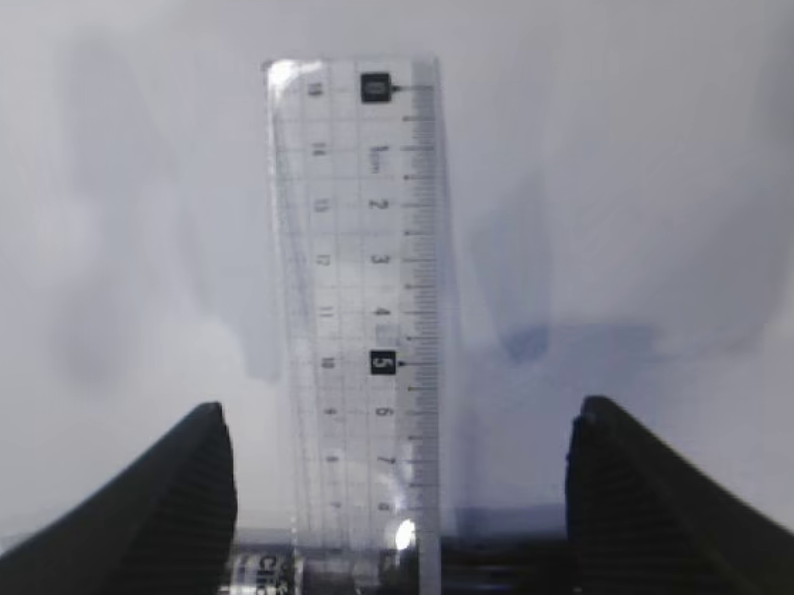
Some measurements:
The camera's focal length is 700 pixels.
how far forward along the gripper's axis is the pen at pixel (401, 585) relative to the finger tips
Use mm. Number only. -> 6
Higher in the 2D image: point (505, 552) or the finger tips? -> The finger tips.
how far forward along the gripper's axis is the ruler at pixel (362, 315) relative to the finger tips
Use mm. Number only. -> 18
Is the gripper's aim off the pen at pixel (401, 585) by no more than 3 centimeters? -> No.
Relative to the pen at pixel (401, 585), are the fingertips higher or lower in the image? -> Higher.
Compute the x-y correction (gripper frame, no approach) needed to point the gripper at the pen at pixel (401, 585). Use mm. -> 1 to the right and 46 down
